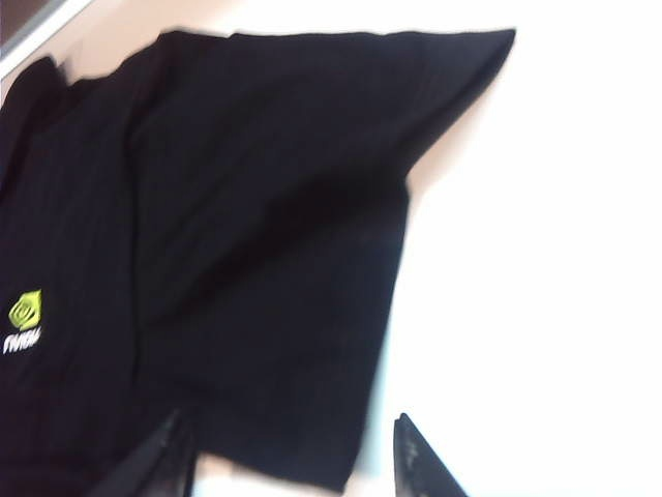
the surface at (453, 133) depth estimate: 6.2 inches
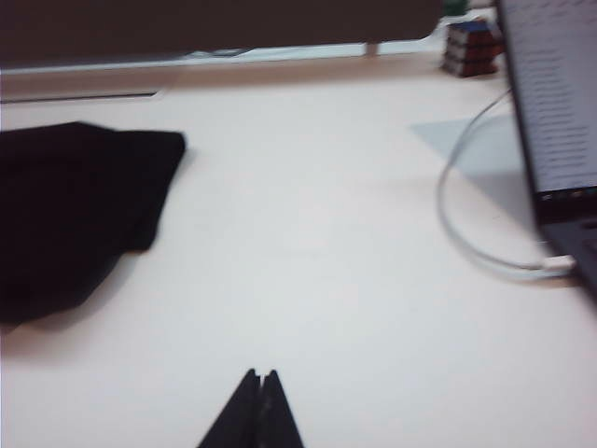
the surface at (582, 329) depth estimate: 9.9 inches
